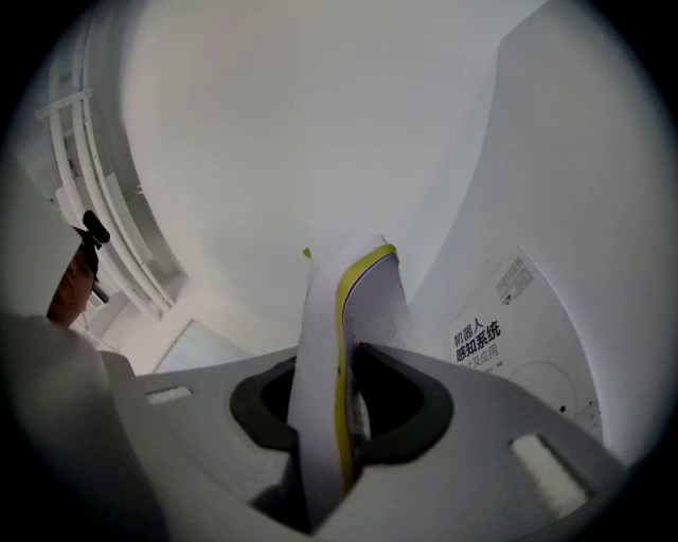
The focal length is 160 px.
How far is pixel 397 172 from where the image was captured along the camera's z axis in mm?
301

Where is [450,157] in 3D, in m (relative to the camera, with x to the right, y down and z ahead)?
(0.229, -0.230, 0.251)

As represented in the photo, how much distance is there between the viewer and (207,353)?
1.12m

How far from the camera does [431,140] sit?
244 mm

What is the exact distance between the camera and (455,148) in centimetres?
23.8

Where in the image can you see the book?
[342,317]

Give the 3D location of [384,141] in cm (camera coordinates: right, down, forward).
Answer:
(9.1, -26.1, 27.2)

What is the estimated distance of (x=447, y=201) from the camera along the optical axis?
30.6 cm

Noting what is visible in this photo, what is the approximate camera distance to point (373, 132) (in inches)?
10.50

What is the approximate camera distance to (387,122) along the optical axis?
0.813 feet

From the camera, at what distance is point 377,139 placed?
27.3 centimetres

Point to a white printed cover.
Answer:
[498,340]
